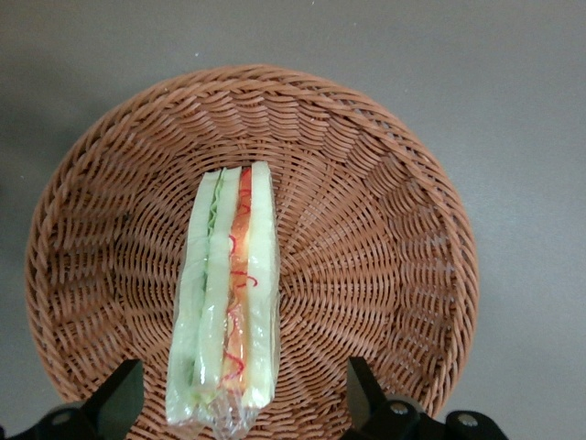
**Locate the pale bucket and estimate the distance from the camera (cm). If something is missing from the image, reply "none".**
none

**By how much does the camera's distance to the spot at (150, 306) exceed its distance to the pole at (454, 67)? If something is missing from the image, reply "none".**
none

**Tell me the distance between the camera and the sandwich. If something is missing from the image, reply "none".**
~17.7 cm

